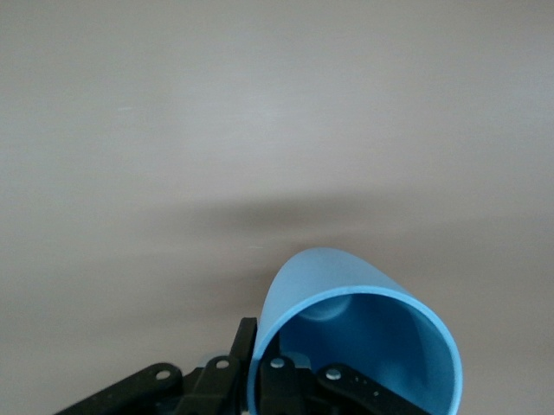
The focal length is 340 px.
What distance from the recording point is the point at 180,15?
289 millimetres

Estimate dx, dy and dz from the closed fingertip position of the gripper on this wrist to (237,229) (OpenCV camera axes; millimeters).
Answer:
(-30, -45, 158)

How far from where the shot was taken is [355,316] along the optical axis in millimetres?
222

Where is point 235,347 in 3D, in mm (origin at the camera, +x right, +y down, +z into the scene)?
(-17, 54, 133)

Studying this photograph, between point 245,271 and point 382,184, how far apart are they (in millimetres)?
156

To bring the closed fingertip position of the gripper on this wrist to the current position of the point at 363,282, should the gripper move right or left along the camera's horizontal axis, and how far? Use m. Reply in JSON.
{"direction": "right", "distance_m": 0.042}

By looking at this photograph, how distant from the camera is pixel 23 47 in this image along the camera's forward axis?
29.0cm

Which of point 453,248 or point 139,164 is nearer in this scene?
point 139,164

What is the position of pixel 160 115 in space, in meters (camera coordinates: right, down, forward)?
(-0.108, -0.087, 0.303)

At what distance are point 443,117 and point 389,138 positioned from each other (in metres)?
0.054

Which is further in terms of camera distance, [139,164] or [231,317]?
[231,317]

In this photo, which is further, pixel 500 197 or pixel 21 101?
pixel 500 197

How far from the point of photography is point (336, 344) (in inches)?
8.14

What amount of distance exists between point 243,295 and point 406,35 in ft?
0.936

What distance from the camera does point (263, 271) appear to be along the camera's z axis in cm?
32.9

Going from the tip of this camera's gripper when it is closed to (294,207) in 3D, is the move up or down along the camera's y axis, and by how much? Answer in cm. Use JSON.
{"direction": "up", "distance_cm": 6.5}

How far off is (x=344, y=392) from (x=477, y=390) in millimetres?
352

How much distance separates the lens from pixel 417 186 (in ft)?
1.051

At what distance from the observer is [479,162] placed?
31.8cm

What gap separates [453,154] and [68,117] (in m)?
0.357

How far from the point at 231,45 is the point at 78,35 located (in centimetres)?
13.3

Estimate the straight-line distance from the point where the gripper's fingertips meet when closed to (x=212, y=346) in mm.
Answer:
201

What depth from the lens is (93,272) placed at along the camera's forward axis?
1.066 feet

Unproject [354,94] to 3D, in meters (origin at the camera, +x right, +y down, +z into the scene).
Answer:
(0.068, -0.106, 0.305)

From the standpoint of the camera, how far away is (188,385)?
11.3 cm
